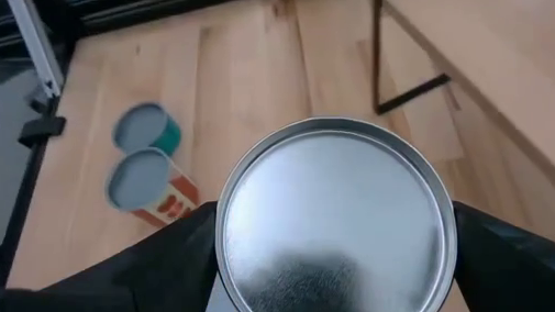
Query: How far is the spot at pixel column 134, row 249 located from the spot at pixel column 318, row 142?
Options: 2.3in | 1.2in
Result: 2.3in
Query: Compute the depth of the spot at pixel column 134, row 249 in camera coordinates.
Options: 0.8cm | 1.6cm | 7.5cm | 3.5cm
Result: 7.5cm
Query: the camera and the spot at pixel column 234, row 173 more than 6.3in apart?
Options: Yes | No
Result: No
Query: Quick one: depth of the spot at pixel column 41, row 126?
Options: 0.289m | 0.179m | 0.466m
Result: 0.466m
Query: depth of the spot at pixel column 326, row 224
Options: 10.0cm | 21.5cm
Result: 10.0cm
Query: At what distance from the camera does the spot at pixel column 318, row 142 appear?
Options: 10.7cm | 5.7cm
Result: 10.7cm
